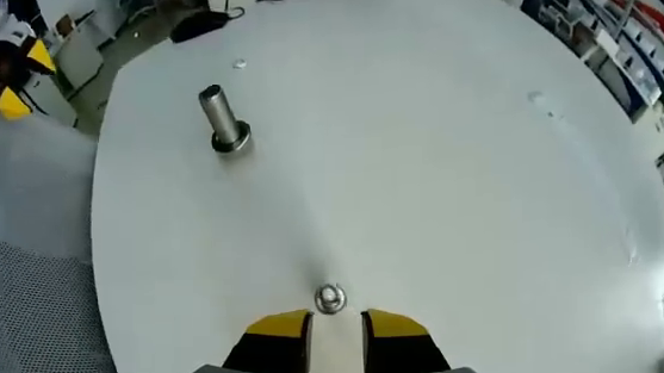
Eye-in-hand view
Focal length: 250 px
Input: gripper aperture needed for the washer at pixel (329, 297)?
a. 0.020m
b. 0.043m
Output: a
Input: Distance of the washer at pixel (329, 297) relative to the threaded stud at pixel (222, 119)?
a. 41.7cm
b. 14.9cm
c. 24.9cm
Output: b
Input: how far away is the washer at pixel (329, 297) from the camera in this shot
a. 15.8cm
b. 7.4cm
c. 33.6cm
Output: a
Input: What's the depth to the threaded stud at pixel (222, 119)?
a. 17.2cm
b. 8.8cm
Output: a
